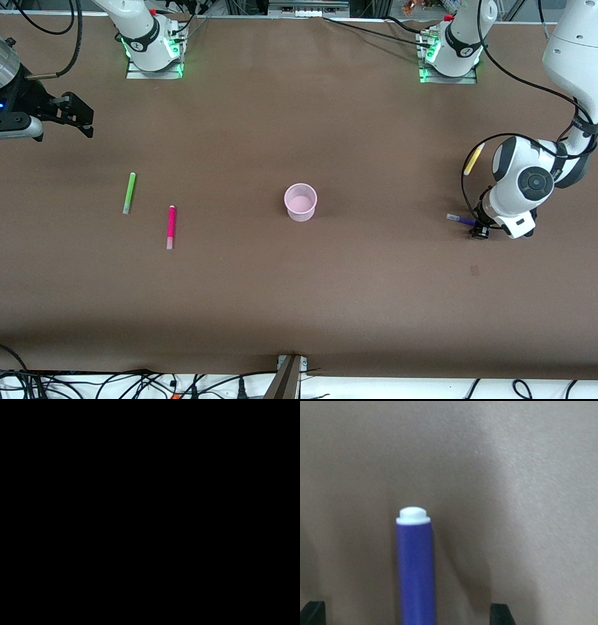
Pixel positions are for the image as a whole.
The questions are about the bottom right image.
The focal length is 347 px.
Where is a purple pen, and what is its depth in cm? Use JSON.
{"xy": [416, 603], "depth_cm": 15.2}
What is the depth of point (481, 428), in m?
0.151
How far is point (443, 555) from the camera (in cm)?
15.6
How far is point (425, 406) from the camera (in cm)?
15.2
